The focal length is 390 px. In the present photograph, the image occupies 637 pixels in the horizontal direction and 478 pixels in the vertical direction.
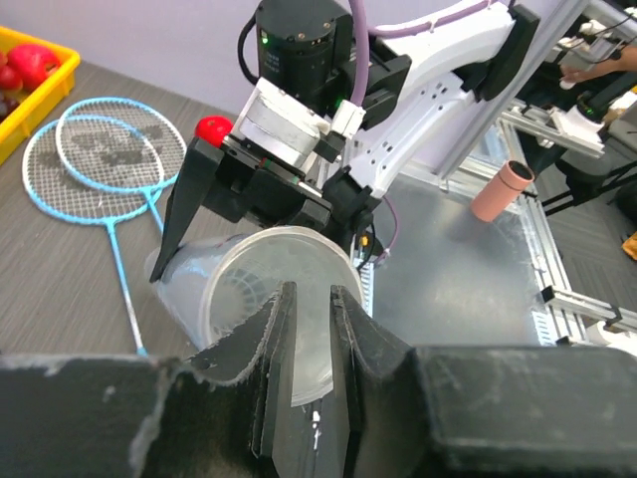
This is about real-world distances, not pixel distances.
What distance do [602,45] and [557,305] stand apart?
1.860ft

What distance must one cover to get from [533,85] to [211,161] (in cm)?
138.5

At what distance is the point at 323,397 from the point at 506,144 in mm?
972

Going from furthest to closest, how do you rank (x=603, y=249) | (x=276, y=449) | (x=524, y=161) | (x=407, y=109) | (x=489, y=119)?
(x=603, y=249) → (x=524, y=161) → (x=489, y=119) → (x=407, y=109) → (x=276, y=449)

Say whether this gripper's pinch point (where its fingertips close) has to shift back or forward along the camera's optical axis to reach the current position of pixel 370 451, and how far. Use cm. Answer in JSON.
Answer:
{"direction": "back", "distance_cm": 9.0}

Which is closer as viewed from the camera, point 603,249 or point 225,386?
point 225,386

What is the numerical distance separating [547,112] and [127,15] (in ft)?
4.251

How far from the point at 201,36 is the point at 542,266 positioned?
0.859 m

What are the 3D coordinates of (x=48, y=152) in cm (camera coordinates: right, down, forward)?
(-42.9, -13.9, 61.1)

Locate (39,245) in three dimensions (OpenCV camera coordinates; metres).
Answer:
(-0.380, 0.006, 0.524)

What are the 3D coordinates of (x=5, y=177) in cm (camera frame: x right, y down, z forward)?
(-46.0, -9.3, 56.6)

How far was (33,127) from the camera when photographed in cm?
62.3

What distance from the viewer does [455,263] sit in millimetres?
773

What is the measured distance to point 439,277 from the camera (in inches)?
28.95

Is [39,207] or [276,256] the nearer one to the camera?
[276,256]

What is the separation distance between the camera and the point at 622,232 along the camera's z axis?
9.457 feet

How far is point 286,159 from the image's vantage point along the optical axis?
0.223 m

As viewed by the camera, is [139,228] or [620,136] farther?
[620,136]

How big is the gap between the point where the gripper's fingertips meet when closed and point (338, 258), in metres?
0.018

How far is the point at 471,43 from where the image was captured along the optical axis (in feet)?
1.359

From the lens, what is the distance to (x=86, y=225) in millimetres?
563

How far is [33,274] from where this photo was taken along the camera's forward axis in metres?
0.499

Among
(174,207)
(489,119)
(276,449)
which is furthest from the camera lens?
(489,119)

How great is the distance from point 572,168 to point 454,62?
1.634 m

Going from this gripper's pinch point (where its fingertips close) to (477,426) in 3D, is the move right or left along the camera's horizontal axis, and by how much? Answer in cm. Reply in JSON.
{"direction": "right", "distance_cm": 1.6}

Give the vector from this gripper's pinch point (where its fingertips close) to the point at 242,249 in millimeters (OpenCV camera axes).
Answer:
(-24, -15, -8)

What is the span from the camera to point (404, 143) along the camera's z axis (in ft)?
1.799
